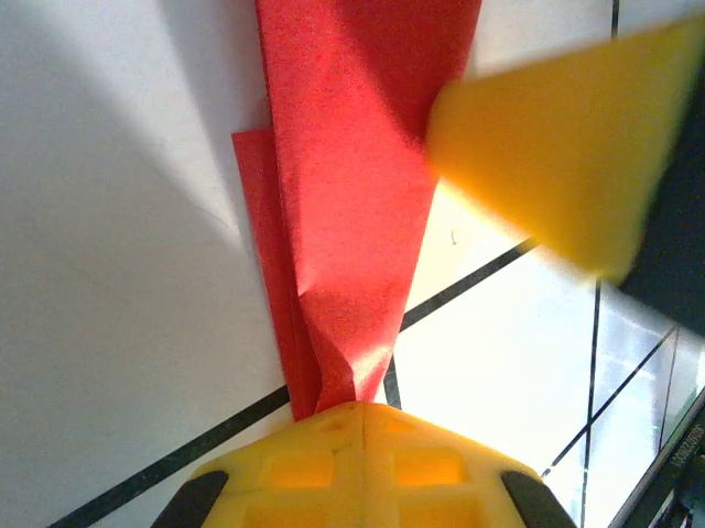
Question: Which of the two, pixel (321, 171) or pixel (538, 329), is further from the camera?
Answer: pixel (538, 329)

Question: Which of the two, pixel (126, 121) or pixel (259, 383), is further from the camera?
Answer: pixel (259, 383)

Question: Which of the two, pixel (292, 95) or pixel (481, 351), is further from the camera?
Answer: pixel (481, 351)

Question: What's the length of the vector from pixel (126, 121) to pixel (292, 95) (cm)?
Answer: 2.3 centimeters

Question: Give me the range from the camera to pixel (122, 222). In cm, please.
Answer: 5.8 centimeters

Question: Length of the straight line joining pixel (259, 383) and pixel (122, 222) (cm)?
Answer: 3.6 centimeters

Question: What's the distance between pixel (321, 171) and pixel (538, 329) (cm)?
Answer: 9.8 centimeters

